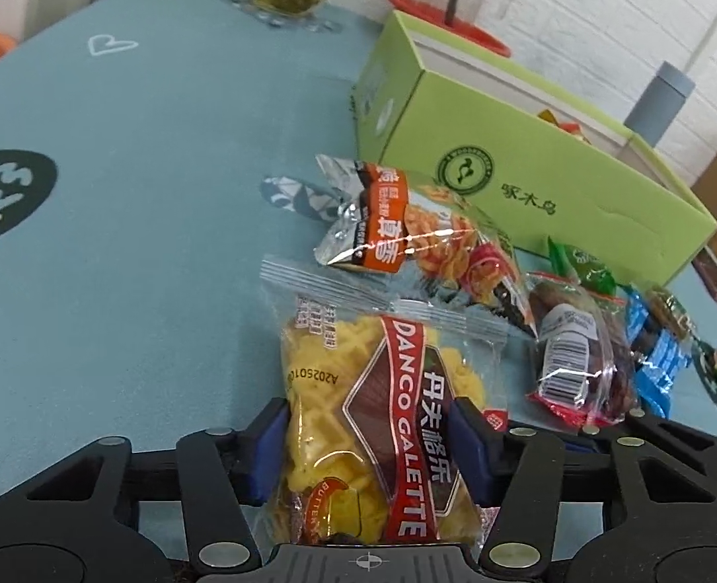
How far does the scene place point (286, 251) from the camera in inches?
9.41

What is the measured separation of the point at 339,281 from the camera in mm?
190

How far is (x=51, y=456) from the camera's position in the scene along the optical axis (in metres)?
0.13

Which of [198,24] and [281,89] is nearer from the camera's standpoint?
[281,89]

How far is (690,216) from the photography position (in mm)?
312

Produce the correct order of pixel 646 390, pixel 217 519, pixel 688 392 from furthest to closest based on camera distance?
pixel 688 392 > pixel 646 390 > pixel 217 519

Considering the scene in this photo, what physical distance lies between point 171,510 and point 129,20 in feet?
1.44

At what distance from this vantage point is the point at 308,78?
1.349 ft

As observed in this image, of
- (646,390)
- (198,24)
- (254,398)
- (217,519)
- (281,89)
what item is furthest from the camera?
(198,24)

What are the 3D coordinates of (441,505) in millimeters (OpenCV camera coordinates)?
(23, 60, 128)

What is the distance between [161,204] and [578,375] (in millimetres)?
222

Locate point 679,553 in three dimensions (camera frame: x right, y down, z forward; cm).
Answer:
(4.6, 3.8, 5.2)

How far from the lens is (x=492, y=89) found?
40.1cm

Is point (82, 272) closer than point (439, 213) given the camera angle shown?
Yes

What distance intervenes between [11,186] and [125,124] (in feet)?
0.29

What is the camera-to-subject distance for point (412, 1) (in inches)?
23.85

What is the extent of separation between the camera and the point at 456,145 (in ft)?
0.90

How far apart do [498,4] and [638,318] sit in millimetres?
519

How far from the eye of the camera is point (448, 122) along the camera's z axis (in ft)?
0.86

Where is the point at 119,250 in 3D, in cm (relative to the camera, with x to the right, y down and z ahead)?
(-10.6, -1.8, 20.0)

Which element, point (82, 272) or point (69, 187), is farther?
point (69, 187)

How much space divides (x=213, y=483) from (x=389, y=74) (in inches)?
11.35

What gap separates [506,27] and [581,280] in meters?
0.59
